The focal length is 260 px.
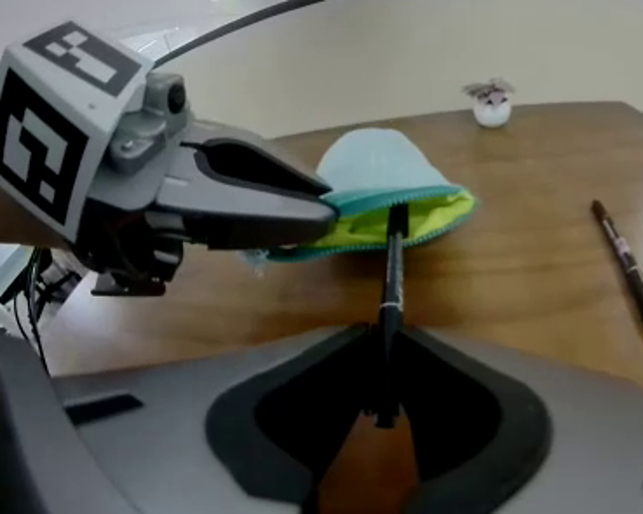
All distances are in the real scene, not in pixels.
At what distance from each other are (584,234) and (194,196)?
29.0 centimetres

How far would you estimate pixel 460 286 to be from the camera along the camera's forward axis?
0.182m

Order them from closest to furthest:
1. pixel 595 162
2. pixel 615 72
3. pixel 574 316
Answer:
1. pixel 574 316
2. pixel 595 162
3. pixel 615 72

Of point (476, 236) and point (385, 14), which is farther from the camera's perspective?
point (385, 14)

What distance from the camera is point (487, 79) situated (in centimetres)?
34.9

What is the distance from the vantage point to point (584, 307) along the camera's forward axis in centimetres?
12.7

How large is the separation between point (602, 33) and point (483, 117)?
338 millimetres

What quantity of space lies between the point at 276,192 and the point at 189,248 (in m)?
0.251

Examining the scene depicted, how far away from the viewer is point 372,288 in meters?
0.213

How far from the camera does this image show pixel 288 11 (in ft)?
1.219

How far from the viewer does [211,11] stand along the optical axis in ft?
10.774

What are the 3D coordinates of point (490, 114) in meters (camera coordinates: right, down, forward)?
(0.255, -0.215, 0.305)

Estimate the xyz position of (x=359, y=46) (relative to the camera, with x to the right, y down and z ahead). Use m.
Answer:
(0.053, -0.387, 0.385)

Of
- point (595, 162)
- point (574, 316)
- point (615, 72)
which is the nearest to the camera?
point (574, 316)

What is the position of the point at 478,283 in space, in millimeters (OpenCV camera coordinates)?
(116, 24, 178)

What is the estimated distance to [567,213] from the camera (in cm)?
17.7

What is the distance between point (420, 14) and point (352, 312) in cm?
49.0

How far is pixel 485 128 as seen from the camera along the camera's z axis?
0.334 metres

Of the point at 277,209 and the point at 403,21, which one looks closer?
the point at 277,209

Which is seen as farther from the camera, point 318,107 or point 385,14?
point 318,107

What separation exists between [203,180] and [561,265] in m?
0.253

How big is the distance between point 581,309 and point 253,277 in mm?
278

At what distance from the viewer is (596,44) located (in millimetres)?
206
